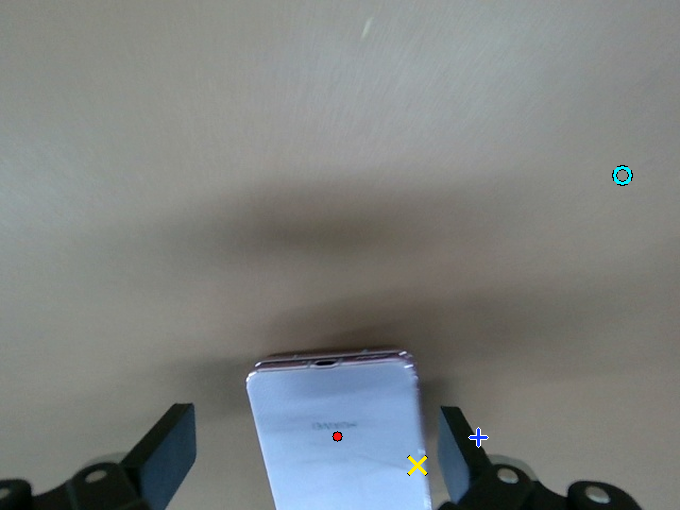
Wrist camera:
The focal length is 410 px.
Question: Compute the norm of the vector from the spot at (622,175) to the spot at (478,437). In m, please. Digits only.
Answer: 0.130

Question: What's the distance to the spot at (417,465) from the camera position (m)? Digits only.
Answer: 0.183

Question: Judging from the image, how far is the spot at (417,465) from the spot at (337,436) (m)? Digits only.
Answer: 0.038

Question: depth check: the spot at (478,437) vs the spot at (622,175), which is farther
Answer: spot at (478,437)

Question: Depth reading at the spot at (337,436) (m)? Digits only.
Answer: 0.181

